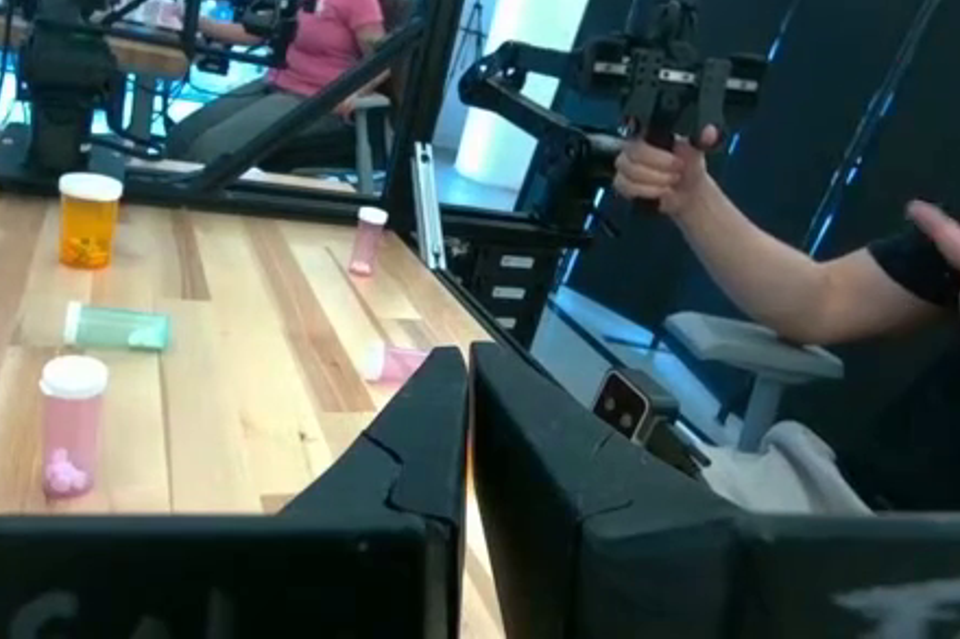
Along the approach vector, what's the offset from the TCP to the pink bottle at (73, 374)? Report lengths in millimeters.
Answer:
181 mm
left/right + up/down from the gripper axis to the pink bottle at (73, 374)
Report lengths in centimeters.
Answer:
left 15.7 cm, down 10.4 cm
